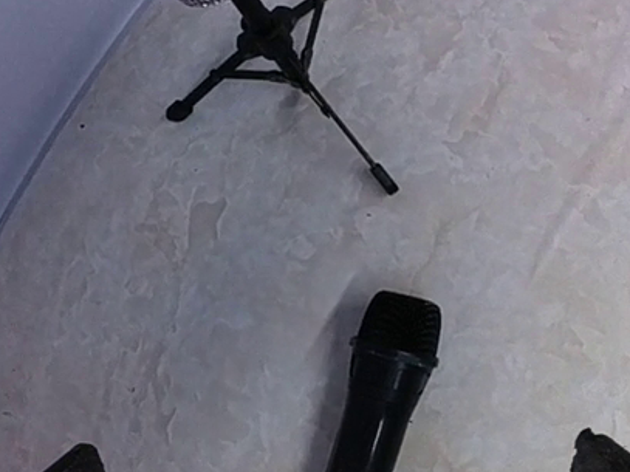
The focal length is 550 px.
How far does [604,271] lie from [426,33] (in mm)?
207

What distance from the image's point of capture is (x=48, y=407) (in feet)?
1.299

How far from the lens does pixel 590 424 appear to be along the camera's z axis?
277 millimetres

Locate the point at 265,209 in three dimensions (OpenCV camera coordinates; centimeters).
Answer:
(-3.4, -1.8, 37.6)

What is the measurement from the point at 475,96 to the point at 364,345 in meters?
0.182

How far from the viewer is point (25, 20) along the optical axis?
0.402 metres

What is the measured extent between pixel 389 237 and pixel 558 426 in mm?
157

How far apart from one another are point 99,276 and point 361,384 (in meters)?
0.233

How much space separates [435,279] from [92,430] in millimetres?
278

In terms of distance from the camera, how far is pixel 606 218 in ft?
0.992

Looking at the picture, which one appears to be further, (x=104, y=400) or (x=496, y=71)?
(x=104, y=400)

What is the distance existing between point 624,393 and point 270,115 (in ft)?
0.997

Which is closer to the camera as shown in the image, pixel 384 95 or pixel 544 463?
pixel 544 463

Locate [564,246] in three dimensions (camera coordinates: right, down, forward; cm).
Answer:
(15.0, 0.8, 30.7)

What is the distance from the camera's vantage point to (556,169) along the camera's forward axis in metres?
0.320

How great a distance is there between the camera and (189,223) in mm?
393

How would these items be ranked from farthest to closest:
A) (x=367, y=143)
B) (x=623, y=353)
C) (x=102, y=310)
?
(x=102, y=310), (x=367, y=143), (x=623, y=353)

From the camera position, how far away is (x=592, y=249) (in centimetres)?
30.1

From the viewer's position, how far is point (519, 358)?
0.988ft

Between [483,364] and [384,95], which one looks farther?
[384,95]

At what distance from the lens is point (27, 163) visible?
0.479 m

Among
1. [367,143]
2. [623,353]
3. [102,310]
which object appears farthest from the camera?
[102,310]

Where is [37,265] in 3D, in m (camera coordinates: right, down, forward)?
(-0.240, 0.028, 0.434)
